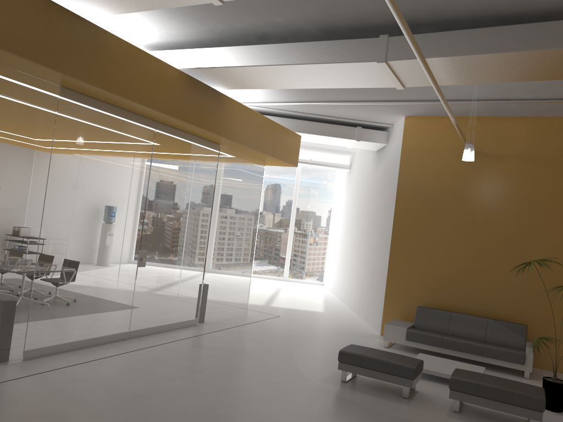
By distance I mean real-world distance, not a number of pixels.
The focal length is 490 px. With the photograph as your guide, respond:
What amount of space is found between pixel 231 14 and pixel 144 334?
15.9 feet

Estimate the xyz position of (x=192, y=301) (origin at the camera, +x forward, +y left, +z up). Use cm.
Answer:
(859, 157, -160)

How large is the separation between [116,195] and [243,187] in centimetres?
332

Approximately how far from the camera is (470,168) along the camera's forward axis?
30.7ft

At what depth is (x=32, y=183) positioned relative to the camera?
5.63 metres

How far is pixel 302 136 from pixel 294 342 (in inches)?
200

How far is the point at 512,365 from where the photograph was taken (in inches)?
309

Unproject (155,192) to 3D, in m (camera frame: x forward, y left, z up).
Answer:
(7.49, 1.94, 0.29)

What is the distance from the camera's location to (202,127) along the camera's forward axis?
7.56 metres

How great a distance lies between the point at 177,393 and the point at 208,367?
41.8 inches

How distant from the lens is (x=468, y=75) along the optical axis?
233 inches

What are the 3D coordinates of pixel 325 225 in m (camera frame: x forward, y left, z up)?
(17.98, -1.61, -0.54)

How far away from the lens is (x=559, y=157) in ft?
28.6

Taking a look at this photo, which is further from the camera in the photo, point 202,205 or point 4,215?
point 202,205

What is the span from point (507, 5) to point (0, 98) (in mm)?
5442

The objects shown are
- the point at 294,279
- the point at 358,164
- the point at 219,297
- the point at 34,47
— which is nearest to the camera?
the point at 34,47

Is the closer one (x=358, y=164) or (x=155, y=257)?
(x=155, y=257)

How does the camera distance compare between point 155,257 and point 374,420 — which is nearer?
point 374,420

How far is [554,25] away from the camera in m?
4.98

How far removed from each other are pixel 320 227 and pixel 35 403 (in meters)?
14.0

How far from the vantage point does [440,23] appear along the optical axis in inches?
224

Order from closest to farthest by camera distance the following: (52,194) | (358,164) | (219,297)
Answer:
1. (52,194)
2. (219,297)
3. (358,164)

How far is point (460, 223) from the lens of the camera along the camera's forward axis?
9363 millimetres
